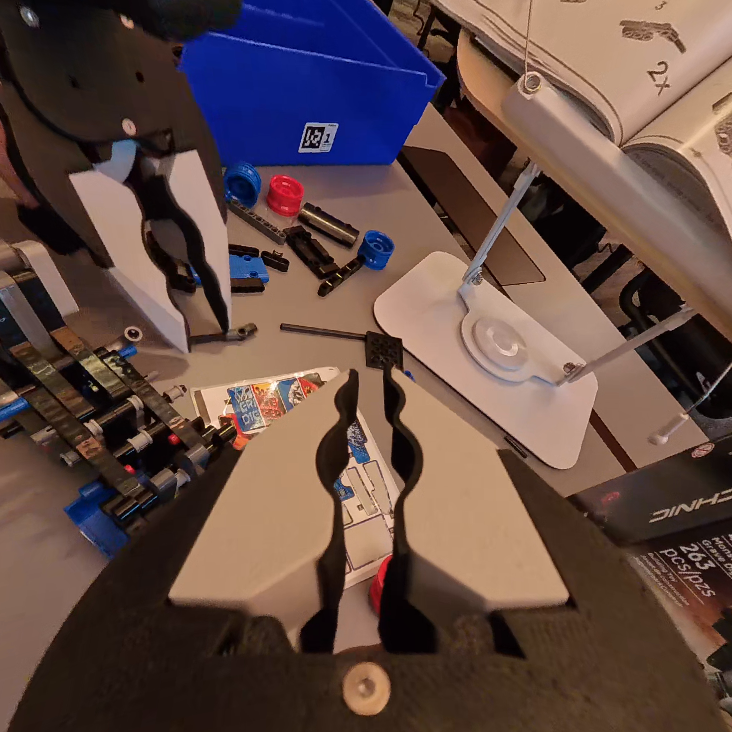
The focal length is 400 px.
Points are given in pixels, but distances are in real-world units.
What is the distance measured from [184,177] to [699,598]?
0.334 metres

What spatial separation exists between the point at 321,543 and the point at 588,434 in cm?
38.1

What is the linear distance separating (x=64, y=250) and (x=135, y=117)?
3.20 inches

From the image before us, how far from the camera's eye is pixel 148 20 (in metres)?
0.140

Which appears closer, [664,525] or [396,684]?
[396,684]

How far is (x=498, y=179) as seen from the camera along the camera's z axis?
2370mm

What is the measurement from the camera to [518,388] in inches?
14.60

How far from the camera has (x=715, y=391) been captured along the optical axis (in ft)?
3.574

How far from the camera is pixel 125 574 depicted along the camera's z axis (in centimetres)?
6.3

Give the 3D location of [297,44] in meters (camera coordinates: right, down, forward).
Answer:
(-0.084, -0.391, 0.551)

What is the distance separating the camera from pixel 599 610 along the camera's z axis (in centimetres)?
5.8

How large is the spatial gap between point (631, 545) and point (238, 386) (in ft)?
0.791

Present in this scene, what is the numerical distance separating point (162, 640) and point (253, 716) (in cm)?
2.0

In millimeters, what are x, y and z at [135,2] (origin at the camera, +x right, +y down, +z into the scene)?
(-70, -109, 138)

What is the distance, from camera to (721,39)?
0.764 ft

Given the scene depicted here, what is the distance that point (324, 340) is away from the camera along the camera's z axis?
0.318m

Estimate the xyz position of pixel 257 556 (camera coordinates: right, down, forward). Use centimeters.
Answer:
(-1.9, 3.3, 6.6)

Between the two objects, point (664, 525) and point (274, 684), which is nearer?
point (274, 684)

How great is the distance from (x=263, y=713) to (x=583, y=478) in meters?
0.363

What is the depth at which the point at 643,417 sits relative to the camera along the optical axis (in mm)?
429
